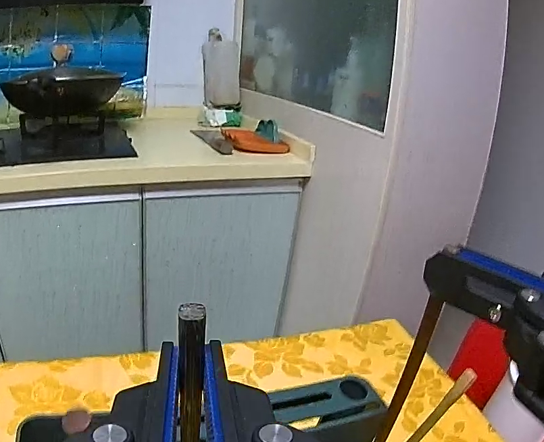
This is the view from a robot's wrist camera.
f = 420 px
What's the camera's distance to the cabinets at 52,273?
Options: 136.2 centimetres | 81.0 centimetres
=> 81.0 centimetres
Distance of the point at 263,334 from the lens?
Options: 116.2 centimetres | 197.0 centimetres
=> 116.2 centimetres
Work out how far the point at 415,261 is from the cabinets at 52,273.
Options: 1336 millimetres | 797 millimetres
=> 797 millimetres
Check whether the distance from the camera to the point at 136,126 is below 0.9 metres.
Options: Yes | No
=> No
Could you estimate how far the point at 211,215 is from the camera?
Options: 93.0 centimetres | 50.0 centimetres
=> 93.0 centimetres
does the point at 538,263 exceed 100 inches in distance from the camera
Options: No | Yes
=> No
